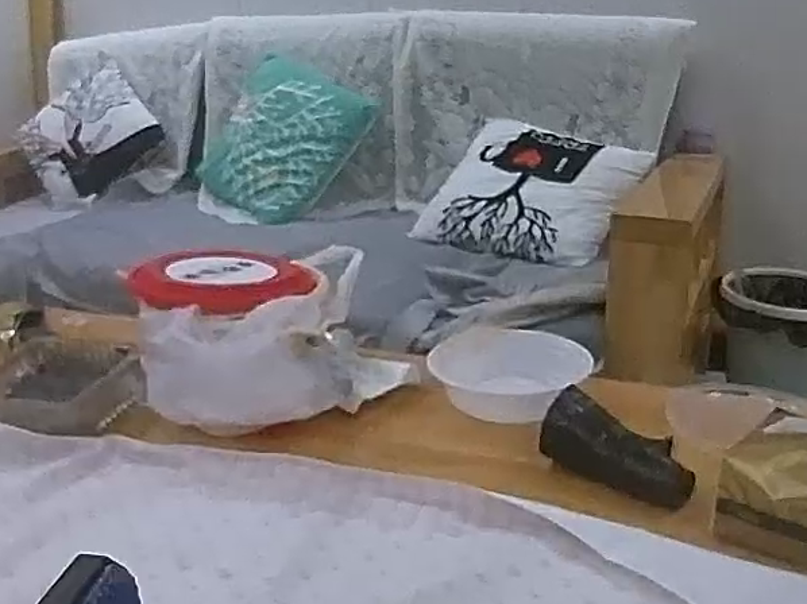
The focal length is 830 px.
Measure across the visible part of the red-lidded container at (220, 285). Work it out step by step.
Physical size: about 17.2 cm
Edge pixels: (127, 283), (319, 283)
Apparent size = 319 - 127 = 192 px
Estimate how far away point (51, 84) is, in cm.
220.1
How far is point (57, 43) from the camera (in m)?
2.279
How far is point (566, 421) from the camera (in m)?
0.610
